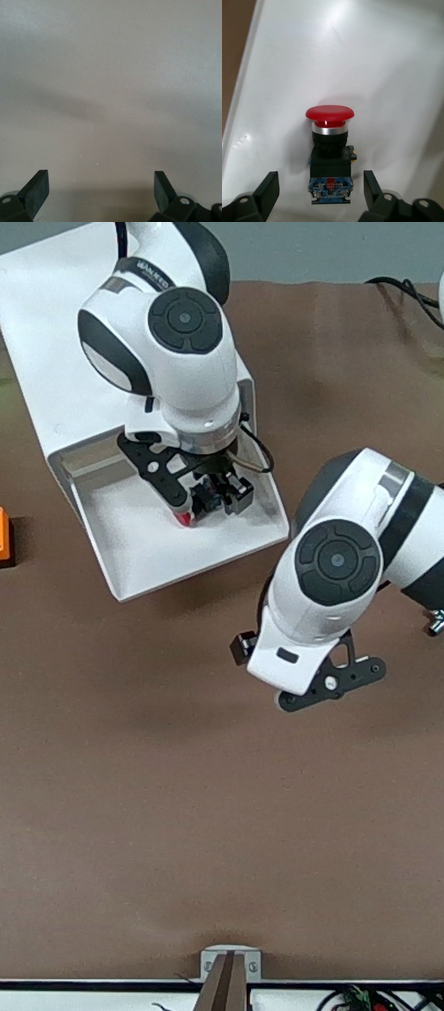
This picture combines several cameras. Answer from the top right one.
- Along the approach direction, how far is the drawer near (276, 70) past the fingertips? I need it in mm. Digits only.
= 8
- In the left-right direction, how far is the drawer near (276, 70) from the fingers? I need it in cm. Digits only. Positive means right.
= -4.0
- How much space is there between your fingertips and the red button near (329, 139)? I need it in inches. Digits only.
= 1.8
